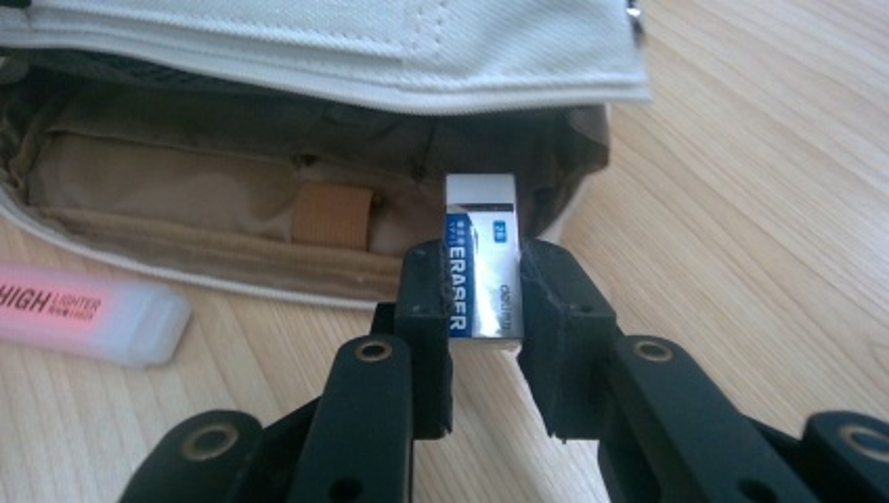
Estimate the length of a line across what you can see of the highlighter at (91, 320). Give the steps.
True size ≈ 2.4 cm
Endpoints: (87, 354), (97, 277)
Apparent size = √((97 − 87)² + (354 − 277)²) = 78 px
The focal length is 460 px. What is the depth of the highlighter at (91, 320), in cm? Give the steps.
Distance from the camera = focal length × true size / apparent size = 460 × 2.4 / 78 = 14.2 cm
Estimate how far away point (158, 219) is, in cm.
15.8
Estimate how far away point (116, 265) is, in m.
0.16
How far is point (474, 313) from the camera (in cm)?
9.0
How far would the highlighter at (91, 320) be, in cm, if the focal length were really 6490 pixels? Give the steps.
Distance from the camera = focal length × true size / apparent size = 6490 × 2.4 / 78 = 199.7 cm
